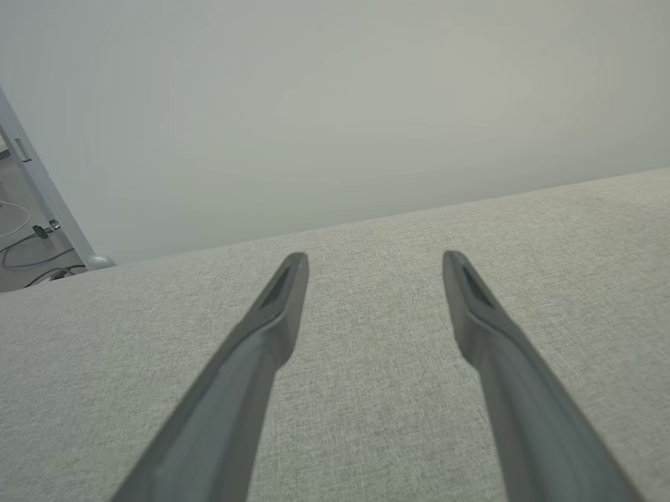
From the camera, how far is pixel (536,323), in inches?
About 8.4 inches.

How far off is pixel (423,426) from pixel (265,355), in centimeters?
Best guess: 13.3 centimeters.

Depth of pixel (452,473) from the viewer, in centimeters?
15.3 centimeters from the camera.

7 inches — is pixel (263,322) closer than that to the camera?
Yes

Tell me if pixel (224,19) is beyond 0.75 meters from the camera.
No

